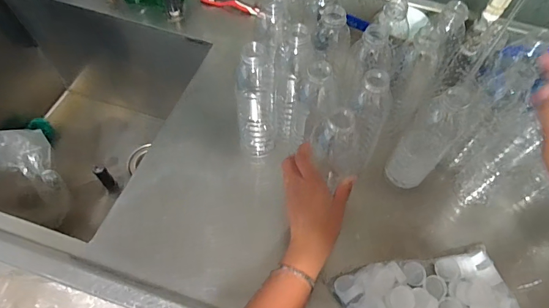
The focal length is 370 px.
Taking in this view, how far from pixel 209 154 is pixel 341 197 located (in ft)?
0.844

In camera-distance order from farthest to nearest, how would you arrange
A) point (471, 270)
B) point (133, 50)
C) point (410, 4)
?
point (133, 50) > point (410, 4) > point (471, 270)

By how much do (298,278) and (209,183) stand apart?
26.1 centimetres

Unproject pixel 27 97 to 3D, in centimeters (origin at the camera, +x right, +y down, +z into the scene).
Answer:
(-66.3, -15.2, 101.7)

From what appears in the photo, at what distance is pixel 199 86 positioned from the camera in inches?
26.72

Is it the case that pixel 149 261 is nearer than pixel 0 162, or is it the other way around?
pixel 149 261

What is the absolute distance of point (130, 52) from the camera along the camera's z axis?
35.99 inches

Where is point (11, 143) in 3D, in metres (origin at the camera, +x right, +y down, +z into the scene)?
(-0.508, -0.020, 0.733)

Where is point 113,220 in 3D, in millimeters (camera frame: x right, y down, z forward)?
(-233, 97, 539)

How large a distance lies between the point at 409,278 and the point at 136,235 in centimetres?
39.0

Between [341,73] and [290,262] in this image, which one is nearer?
[290,262]

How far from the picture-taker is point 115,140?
103.4 centimetres

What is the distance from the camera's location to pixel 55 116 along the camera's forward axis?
1.080 meters

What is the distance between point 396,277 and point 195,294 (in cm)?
27.4

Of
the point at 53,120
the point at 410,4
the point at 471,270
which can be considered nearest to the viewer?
the point at 471,270

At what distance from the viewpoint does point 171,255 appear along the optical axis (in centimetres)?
52.9

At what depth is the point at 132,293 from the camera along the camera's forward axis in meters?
0.491

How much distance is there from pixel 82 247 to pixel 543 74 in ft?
1.906

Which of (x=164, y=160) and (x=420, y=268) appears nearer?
(x=420, y=268)

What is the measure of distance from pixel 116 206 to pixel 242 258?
0.201 meters

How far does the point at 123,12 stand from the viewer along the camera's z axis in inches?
32.20

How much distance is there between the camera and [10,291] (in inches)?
26.80

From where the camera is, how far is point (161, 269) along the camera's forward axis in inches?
20.11
